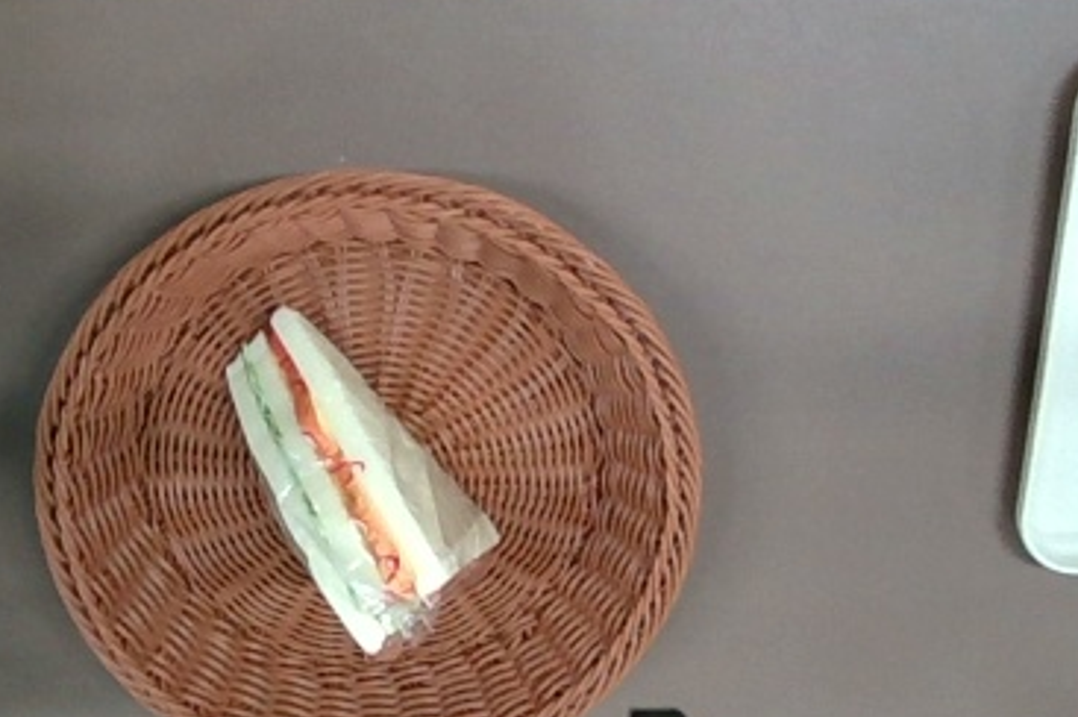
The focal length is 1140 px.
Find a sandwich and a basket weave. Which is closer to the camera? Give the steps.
Sandwich: pixel (386, 530), depth: about 44.2 cm
Basket weave: pixel (497, 333), depth: about 52.7 cm
Compare the depths: 44.2 < 52.7
Answer: sandwich
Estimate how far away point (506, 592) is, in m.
0.57
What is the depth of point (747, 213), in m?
0.53
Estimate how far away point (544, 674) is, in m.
0.56
